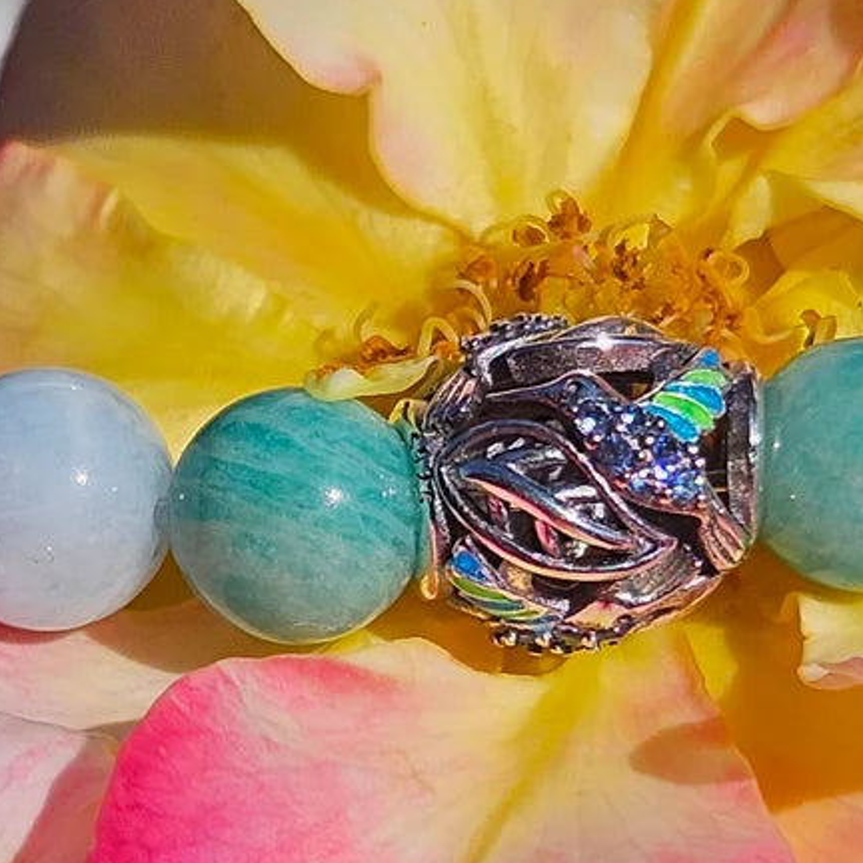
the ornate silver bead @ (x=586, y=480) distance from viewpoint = 8 cm
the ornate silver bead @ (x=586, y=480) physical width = 1 cm
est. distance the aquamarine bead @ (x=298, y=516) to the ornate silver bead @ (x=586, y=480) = 1 cm
